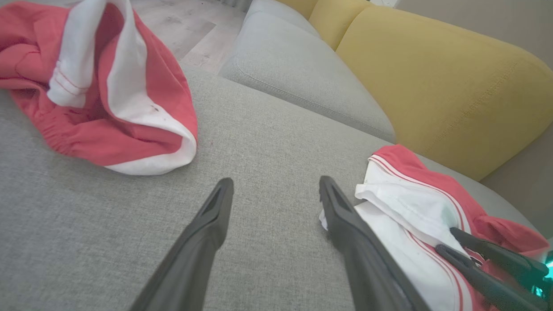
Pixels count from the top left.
I'm trying to figure out if the yellow backrest located at (x=435, y=75) or the spot at pixel (x=251, y=156) is closer to the camera. Which?
[A] the spot at pixel (x=251, y=156) [B] the yellow backrest located at (x=435, y=75)
Answer: A
Which one is more in the foreground, the spot at pixel (x=359, y=141) or the spot at pixel (x=157, y=298)?
[A] the spot at pixel (x=359, y=141) [B] the spot at pixel (x=157, y=298)
Answer: B
Which one's further back, the spot at pixel (x=512, y=126) or the spot at pixel (x=302, y=176)?
[A] the spot at pixel (x=512, y=126) [B] the spot at pixel (x=302, y=176)
Answer: A
How far is the yellow backrest located at (x=435, y=75) from the spot at pixel (x=317, y=224)?
[A] 42.1 inches [B] 13.1 inches [C] 19.3 inches [D] 28.5 inches
Answer: D
How far is the spot at pixel (x=251, y=156) located from the spot at pixel (x=157, y=298)?
[A] 1.5 inches [B] 7.2 inches [C] 3.3 inches [D] 0.7 inches
Answer: B
I'd like the distance from the camera to the spot at pixel (x=466, y=249).
[A] 8.6 inches [B] 3.0 inches [C] 5.1 inches [D] 1.8 inches
Answer: A
Determine the distance from the spot at pixel (x=466, y=249) to the spot at pixel (x=512, y=126).
[A] 11.5 inches [B] 23.0 inches
Answer: B
Depth to the spot at pixel (x=317, y=224), please.
[A] 2.2 inches [B] 7.9 inches [C] 4.1 inches [D] 15.0 inches
Answer: B
